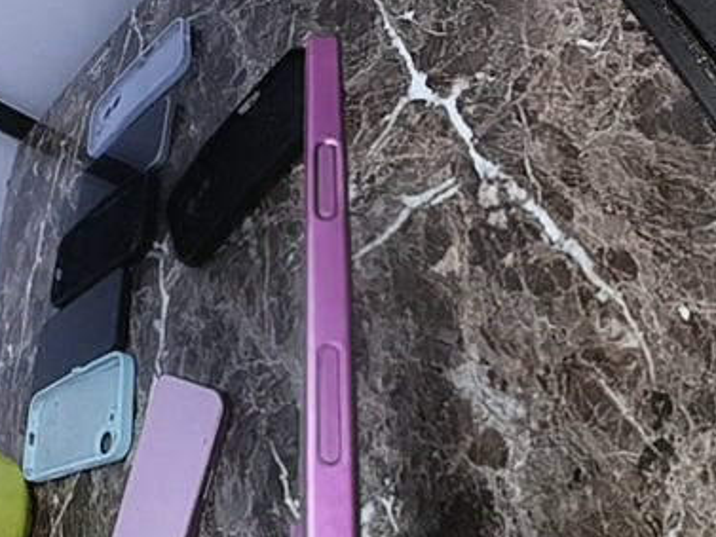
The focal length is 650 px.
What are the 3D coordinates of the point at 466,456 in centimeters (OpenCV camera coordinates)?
(4.3, 7.3, 24.5)

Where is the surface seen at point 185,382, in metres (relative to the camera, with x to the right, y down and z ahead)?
(-0.099, 0.066, 0.364)

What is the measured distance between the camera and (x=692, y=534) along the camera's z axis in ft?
0.592

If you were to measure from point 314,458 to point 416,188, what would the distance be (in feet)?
0.781

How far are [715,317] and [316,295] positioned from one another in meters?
0.165

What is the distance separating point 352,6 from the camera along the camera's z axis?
0.398m

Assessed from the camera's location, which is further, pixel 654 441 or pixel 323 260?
pixel 654 441

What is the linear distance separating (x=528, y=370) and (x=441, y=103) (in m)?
0.145

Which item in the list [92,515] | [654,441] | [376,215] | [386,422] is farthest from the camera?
[92,515]

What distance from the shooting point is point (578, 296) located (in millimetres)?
238

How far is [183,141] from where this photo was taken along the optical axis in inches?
18.93

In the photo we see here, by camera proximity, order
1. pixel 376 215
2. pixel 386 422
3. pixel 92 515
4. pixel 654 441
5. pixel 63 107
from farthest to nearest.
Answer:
pixel 63 107 > pixel 92 515 > pixel 376 215 > pixel 386 422 > pixel 654 441

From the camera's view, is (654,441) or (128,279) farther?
(128,279)

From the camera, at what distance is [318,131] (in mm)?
116

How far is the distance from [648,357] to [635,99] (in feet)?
0.347

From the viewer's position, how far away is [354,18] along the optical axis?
0.391 m

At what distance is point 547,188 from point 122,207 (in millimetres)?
356

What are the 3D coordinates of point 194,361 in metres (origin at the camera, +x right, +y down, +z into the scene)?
(-0.096, 0.056, 0.377)

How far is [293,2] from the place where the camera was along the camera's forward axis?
1.469 feet

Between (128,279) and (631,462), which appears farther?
(128,279)

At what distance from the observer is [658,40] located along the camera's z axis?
0.809 ft

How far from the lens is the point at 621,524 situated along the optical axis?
0.197 m

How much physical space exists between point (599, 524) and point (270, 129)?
0.293 meters
